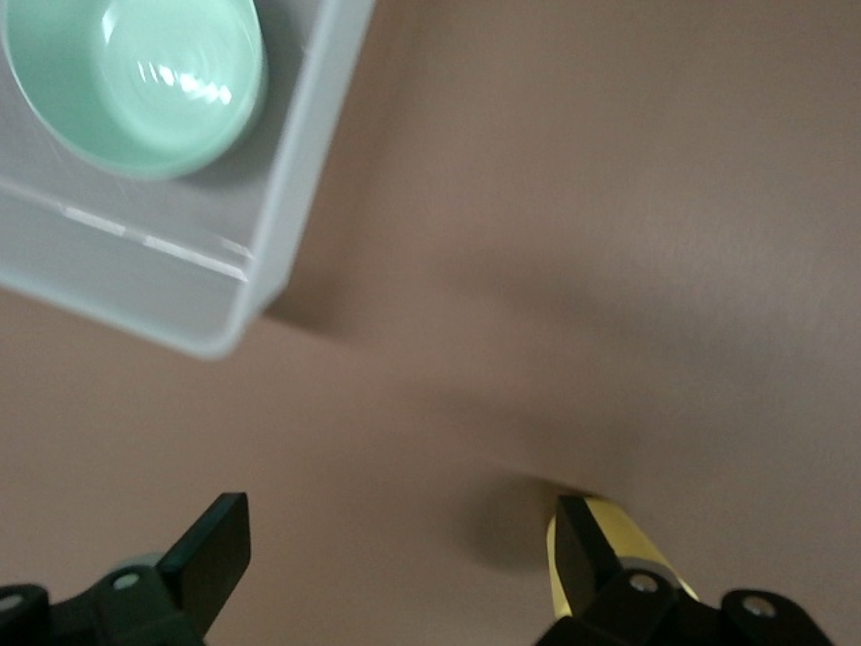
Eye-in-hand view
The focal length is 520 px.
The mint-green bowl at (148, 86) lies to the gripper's left.
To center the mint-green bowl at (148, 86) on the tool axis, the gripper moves 15cm to the left and 19cm up.
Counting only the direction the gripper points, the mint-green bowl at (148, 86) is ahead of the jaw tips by 14cm.
